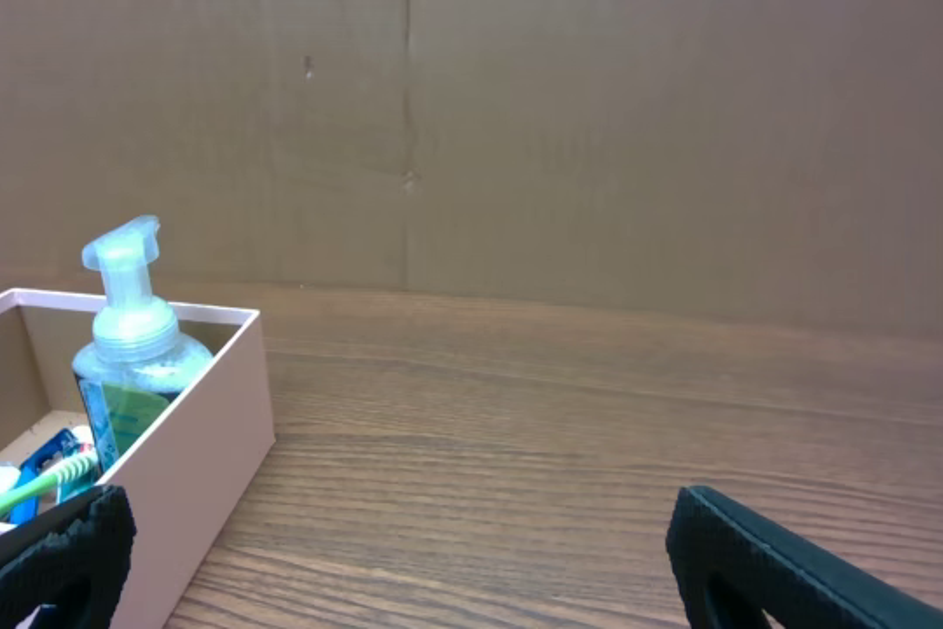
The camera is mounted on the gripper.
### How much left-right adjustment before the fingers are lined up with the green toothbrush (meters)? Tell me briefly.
Roughly 0.182 metres left.

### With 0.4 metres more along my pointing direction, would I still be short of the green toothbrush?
No

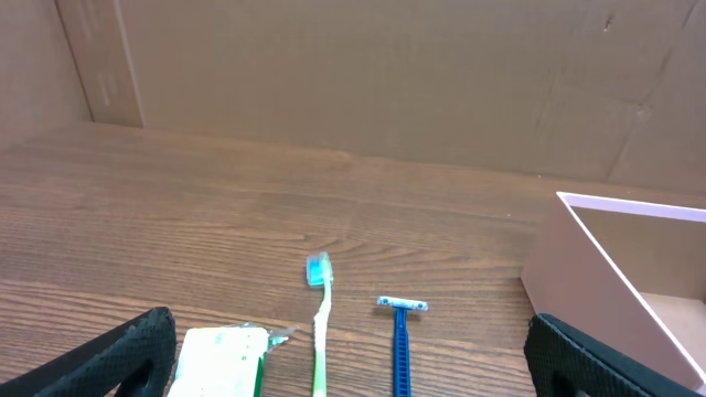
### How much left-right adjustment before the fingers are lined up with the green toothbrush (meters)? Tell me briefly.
Roughly 0.032 metres left.

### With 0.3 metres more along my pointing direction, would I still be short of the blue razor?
No

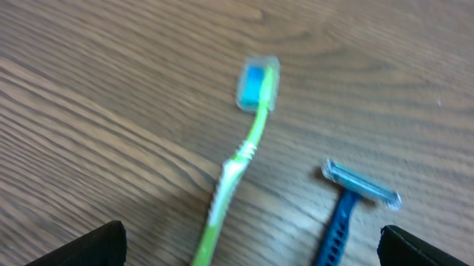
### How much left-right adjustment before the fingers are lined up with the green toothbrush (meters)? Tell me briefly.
Roughly 0.003 metres right.

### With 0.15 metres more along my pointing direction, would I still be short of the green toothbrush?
No

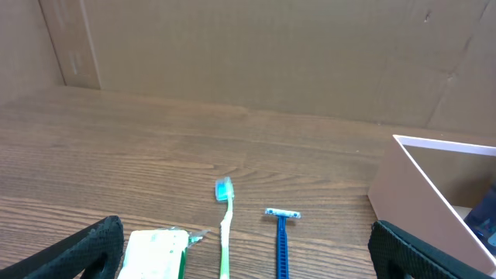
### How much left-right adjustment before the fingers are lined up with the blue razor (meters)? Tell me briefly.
Roughly 0.045 metres right.

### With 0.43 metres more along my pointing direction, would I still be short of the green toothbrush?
No

